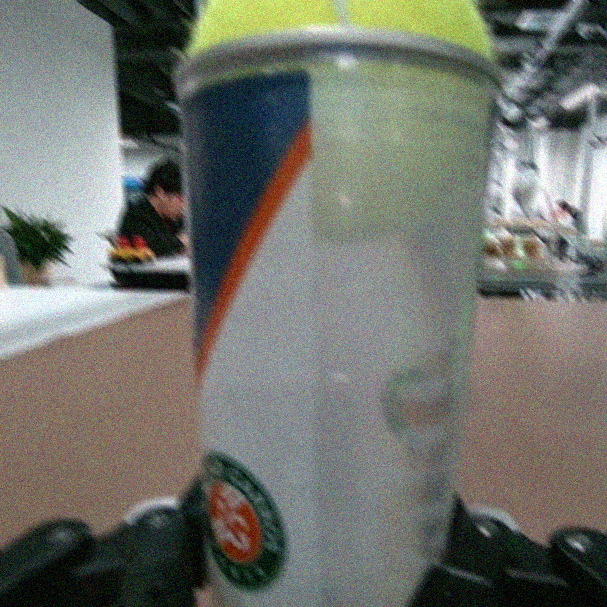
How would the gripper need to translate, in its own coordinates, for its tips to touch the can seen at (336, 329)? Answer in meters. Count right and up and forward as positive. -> +0.007, +0.066, -0.075
